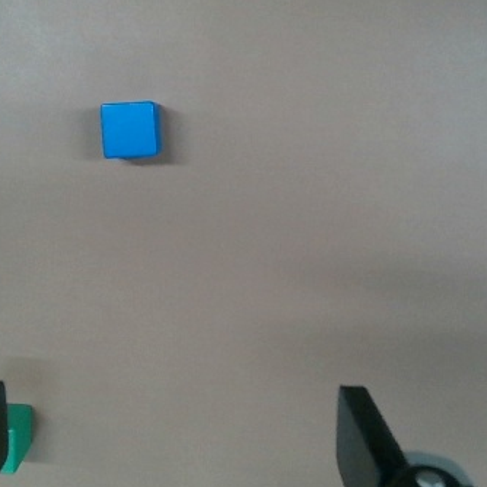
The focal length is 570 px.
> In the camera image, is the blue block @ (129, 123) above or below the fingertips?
above
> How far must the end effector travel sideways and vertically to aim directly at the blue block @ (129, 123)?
2.5 inches left and 3.3 inches up
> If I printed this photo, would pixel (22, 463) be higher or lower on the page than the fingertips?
lower
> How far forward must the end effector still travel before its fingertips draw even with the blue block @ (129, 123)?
14.1 inches
